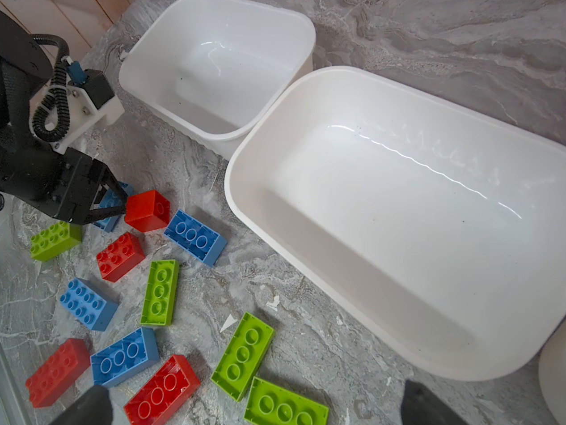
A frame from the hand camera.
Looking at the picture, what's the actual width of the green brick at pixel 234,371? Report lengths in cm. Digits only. 3.5
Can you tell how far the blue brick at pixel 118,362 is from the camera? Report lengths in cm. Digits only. 30.1
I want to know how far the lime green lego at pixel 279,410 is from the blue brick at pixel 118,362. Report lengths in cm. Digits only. 16.8
